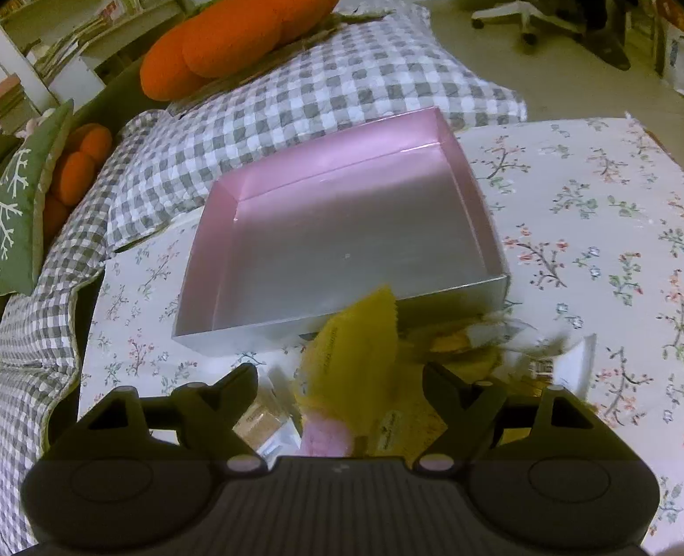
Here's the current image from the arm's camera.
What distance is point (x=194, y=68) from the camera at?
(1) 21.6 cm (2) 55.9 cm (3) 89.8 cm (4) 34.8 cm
(4) 34.8 cm
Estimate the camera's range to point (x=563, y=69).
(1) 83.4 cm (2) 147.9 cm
(1) 83.4 cm
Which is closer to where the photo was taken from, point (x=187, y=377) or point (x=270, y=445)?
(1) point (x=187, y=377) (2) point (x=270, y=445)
(2) point (x=270, y=445)
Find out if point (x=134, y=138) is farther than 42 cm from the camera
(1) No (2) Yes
(2) Yes
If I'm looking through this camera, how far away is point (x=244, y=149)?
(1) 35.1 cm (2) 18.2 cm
(1) 35.1 cm
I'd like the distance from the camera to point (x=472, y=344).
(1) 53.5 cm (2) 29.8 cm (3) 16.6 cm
(3) 16.6 cm
